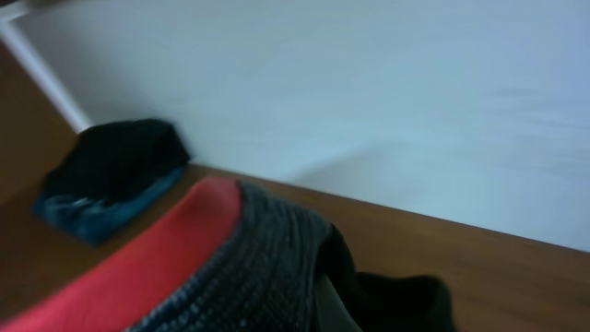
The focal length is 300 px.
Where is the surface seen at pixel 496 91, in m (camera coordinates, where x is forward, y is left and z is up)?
(0.294, -0.203, 0.073)

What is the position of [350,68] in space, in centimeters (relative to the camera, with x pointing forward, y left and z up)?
(36.0, -7.1, 11.6)

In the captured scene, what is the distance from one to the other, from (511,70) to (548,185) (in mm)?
144

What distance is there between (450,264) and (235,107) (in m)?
0.400

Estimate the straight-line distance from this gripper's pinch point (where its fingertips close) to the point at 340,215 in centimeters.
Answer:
39.9

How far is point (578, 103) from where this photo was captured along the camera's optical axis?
267mm

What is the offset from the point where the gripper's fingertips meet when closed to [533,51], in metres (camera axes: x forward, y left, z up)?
(0.165, -0.212, 0.135)

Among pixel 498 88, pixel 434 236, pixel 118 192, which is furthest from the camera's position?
pixel 118 192

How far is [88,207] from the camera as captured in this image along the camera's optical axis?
0.561 metres

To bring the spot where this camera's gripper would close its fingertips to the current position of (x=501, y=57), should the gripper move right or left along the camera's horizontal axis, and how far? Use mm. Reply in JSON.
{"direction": "right", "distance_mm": 194}

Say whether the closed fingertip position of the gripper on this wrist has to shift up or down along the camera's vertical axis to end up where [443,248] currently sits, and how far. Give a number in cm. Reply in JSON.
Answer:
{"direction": "down", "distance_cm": 7.7}

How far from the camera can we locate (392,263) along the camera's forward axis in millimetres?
400

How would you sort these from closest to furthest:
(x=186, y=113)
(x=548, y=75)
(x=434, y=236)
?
(x=548, y=75) → (x=434, y=236) → (x=186, y=113)

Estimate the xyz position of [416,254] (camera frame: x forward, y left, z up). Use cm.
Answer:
(40.1, -16.7, -12.1)

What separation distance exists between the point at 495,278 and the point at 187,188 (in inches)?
21.92

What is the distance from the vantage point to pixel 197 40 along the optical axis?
1.510 ft

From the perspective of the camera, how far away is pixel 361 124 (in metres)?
0.403

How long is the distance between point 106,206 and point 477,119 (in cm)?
61.2

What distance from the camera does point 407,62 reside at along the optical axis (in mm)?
321

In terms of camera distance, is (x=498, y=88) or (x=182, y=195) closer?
(x=498, y=88)

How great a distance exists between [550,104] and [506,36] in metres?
0.079

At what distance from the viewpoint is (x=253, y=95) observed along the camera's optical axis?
0.474 metres

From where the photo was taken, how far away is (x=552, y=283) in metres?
0.337

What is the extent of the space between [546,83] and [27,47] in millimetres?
1031

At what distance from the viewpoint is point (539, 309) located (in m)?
0.320

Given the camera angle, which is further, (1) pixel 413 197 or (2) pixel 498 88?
(1) pixel 413 197
